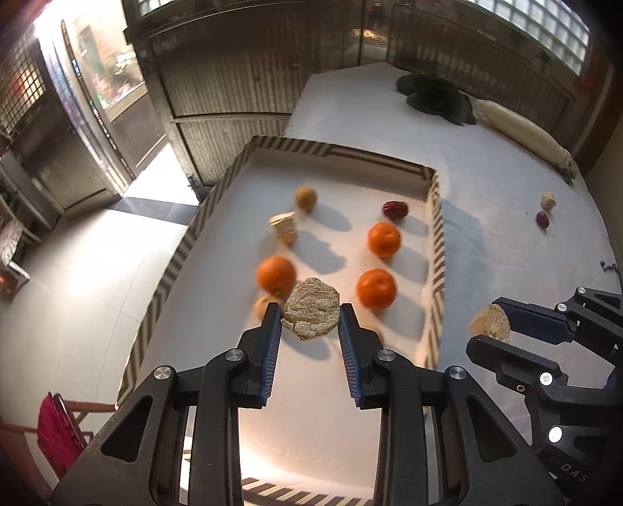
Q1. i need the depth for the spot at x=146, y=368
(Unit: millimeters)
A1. Around 157 mm.

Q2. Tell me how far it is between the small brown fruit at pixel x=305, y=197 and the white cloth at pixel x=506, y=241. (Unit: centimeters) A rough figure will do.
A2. Around 26 cm.

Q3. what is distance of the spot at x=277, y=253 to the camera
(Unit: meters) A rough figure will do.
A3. Around 0.22 m.

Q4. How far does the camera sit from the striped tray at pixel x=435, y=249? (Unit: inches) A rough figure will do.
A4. Around 8 in.

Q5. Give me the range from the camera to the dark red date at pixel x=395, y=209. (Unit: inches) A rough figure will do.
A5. Around 9 in.

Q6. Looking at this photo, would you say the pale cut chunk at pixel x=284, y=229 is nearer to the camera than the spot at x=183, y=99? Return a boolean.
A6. True

